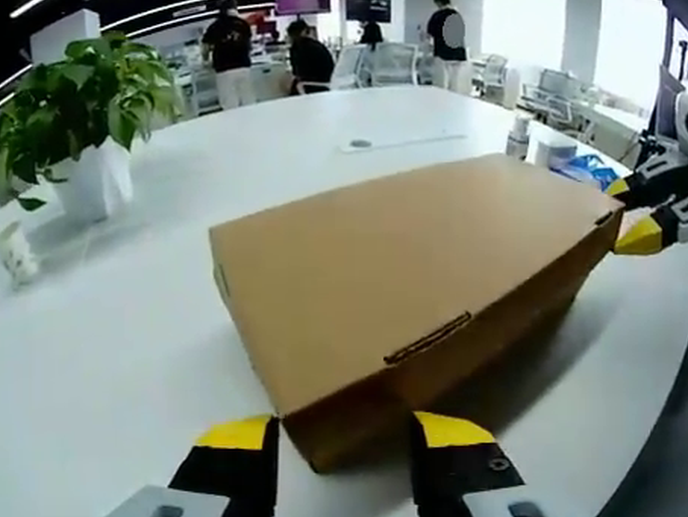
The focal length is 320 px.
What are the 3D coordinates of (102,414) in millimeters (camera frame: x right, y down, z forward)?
(-196, 122, 180)

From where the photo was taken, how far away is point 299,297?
0.132m

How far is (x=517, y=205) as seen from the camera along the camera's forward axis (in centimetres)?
18.8

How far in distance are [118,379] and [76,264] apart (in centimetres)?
24.2

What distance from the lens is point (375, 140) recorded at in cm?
58.9

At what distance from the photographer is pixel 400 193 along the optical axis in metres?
0.205

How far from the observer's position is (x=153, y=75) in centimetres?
41.1

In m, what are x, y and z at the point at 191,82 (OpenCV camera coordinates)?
(-1.419, -1.668, 2.434)

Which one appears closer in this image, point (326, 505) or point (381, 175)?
point (326, 505)

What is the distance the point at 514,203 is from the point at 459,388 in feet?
0.437

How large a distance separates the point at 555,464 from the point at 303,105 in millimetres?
974

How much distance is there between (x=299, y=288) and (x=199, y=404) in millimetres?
138

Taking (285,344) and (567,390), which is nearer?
(285,344)

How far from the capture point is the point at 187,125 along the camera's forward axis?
2.748 ft

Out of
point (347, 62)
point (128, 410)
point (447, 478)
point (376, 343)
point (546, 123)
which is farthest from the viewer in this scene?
point (546, 123)

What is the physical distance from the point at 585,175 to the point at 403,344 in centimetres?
48.5

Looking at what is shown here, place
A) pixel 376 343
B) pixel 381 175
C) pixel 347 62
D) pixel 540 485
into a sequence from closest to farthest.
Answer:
pixel 376 343 < pixel 540 485 < pixel 381 175 < pixel 347 62

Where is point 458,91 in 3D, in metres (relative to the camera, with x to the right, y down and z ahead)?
(1.496, -2.220, 3.636)

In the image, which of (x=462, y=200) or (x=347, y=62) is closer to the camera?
(x=462, y=200)

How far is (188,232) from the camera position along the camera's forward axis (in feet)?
1.208

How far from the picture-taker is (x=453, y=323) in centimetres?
11.4

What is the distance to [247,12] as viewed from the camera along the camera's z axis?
4.850 m

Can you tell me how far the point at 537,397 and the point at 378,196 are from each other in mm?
188
